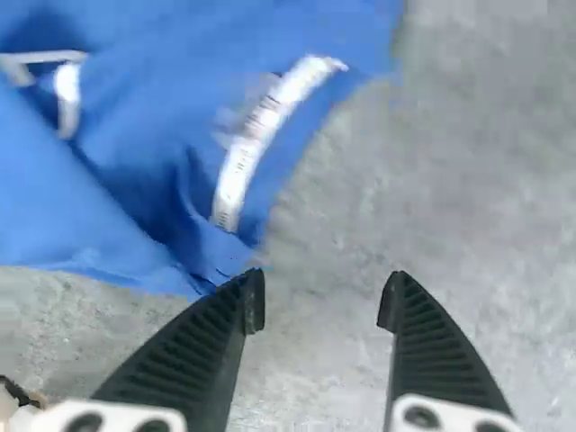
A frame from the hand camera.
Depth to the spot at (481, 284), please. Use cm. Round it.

21 cm

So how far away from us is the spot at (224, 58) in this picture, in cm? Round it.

16 cm

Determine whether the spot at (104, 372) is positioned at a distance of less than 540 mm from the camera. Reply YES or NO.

YES

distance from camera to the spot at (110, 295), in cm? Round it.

21 cm

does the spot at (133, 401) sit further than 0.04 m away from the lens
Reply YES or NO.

YES

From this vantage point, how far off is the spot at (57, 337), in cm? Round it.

23 cm

